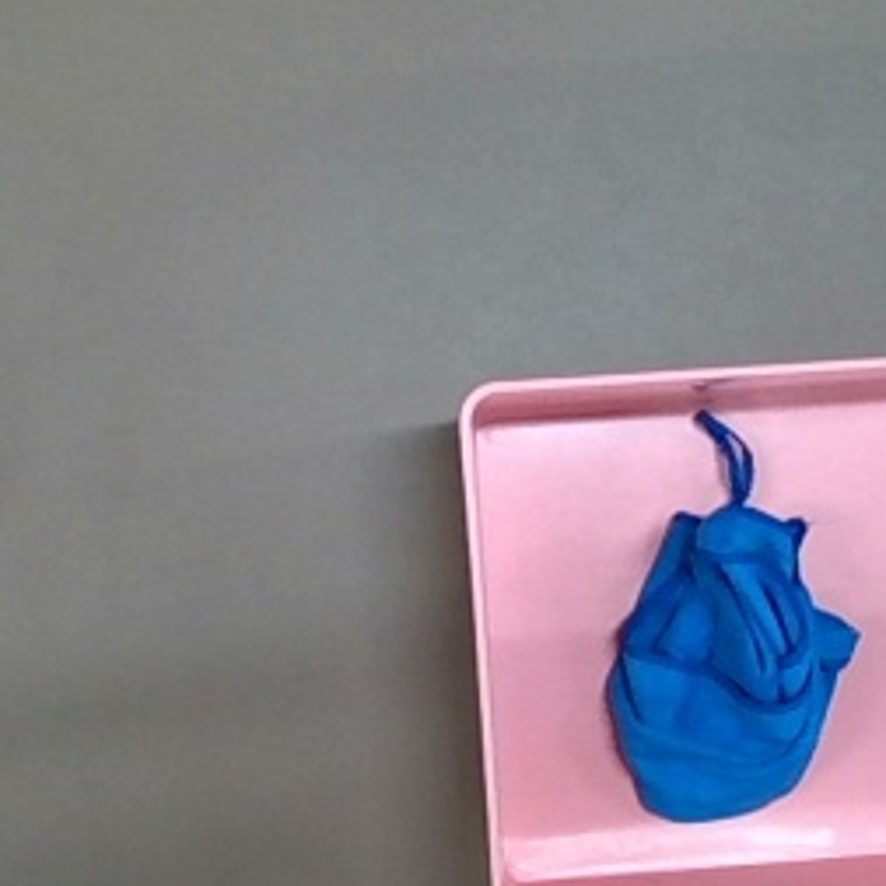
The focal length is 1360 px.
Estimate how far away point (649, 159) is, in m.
0.59
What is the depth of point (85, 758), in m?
0.63
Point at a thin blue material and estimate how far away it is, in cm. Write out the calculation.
Position in the image: (726, 667)
Endpoints: (675, 817), (781, 520)
Apparent size = sqrt((781 - 675)^2 + (817 - 520)^2) = 315 px
Actual size: about 14.3 cm
Distance from the camera = focal length * actual size / apparent size = 1360 * 14.3 / 315 = 61.7 cm
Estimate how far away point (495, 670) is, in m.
0.63
